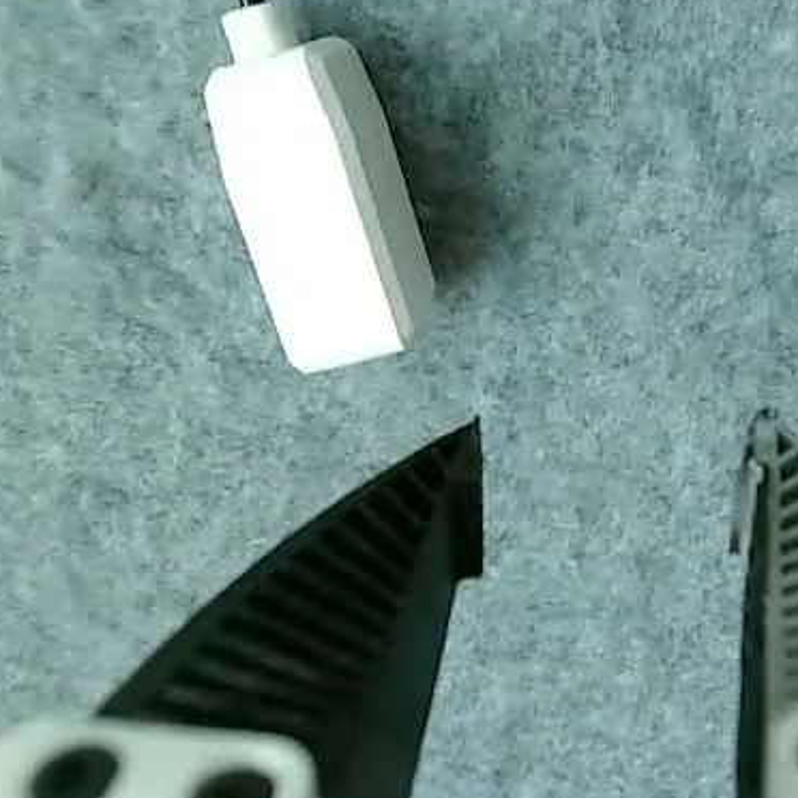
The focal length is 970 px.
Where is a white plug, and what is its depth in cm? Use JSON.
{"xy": [299, 123], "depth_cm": 13.9}
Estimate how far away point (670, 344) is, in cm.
18.7
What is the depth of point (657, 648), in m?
0.222
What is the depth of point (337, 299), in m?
0.148
